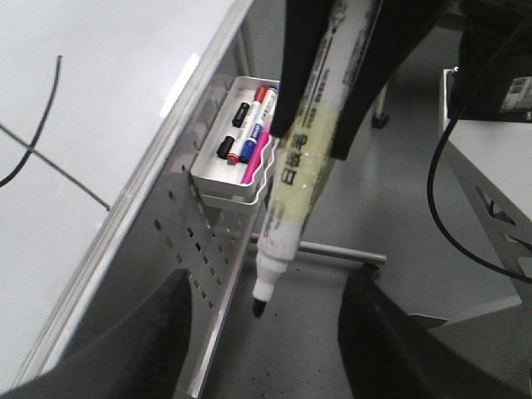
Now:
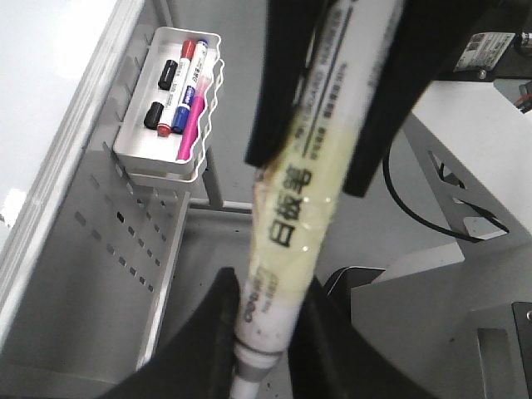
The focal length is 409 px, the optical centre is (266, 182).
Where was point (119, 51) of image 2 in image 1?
[201, 88]
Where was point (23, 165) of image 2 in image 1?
[122, 167]
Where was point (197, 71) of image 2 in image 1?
[265, 111]
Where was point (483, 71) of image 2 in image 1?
[529, 113]
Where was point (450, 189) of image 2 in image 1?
[502, 226]
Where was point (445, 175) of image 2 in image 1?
[496, 213]
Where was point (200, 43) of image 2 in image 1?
[271, 89]
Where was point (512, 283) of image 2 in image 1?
out of view
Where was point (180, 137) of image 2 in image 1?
[246, 166]
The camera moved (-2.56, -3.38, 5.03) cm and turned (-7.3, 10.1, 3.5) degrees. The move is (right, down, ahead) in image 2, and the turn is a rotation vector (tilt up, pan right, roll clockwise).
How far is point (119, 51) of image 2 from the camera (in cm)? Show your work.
Match in image 1: (201, 88)
Lens distortion: small
With the camera's turn undone = (201, 88) rotated by (7.3, -10.1, -3.5) degrees = (112, 32)
Parallax in y = 32 − 51 = -19 px
Pixels from centre = 32 − 182 = -150 px
Depth = (focal length × move down − pixels from centre × move ahead) ÷ parallax = (409 × (-3.38) − (-150) × 5.03) ÷ (-19) = (-1382.42 − (-754.5)) ÷ (-19) = -627.92 ÷ (-19) = 33.0 cm
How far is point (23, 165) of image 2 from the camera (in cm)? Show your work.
Match in image 1: (122, 167)
Lens distortion: small
With the camera's turn undone = (122, 167) rotated by (7.3, -10.1, -3.5) degrees = (30, 123)
Parallax in y = 123 − 165 = -42 px
Pixels from centre = 123 − 182 = -59 px
Depth = (focal length × move down − pixels from centre × move ahead) ÷ parallax = (409 × (-3.38) − (-59) × 5.03) ÷ (-42) = (-1382.42 − (-296.77)) ÷ (-42) = -1085.65 ÷ (-42) = 25.8 cm
